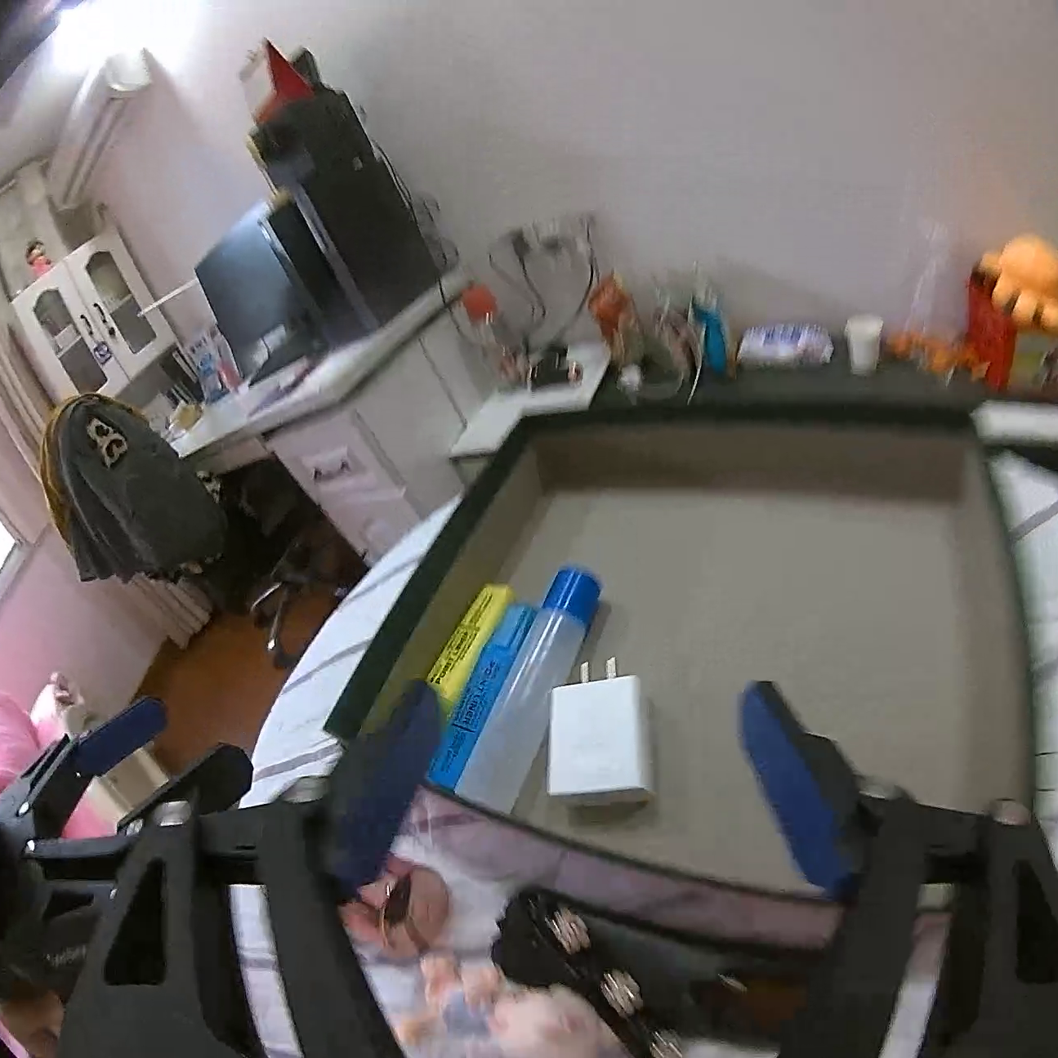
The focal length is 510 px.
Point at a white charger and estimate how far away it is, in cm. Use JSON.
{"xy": [599, 735], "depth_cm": 19.3}
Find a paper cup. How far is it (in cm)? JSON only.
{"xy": [863, 329], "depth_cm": 79.5}
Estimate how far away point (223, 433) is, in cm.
95.5
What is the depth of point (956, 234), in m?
0.650
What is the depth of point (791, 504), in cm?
27.0
